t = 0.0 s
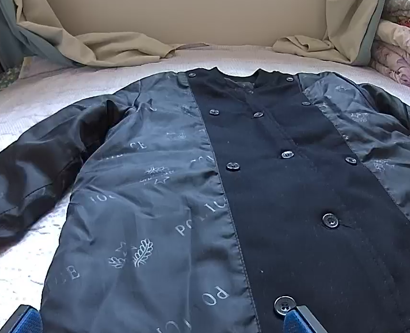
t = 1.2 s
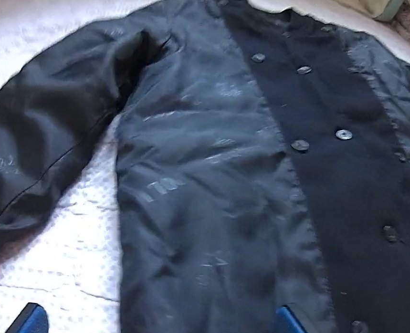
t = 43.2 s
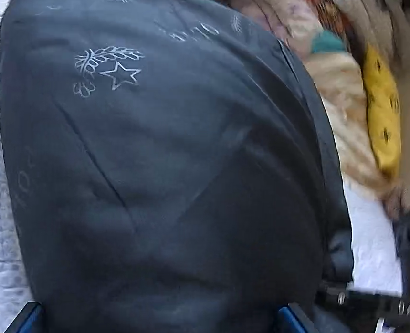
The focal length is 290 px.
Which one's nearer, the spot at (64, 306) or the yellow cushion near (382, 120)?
the spot at (64, 306)

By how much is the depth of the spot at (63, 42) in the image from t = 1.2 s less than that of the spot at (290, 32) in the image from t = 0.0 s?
844 millimetres

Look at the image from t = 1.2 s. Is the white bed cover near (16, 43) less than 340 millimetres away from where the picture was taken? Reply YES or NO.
NO

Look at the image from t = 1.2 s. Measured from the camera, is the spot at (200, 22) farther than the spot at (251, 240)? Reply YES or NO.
YES

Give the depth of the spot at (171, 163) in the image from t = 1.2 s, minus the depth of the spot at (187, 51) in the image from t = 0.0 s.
-864 millimetres

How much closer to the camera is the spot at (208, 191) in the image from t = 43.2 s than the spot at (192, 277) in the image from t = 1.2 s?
69 millimetres

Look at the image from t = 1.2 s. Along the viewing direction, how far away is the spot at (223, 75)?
around 335 millimetres

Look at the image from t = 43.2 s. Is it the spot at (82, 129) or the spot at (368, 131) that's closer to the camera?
the spot at (82, 129)

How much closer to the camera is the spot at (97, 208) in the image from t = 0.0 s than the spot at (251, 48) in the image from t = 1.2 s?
162 millimetres

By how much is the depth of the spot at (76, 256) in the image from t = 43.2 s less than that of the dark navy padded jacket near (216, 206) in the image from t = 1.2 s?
125 millimetres

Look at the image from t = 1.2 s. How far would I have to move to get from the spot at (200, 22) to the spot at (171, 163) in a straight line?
around 286 millimetres

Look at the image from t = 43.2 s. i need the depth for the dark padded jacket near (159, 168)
around 106 millimetres

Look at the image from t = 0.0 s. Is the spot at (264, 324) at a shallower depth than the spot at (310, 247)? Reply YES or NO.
YES

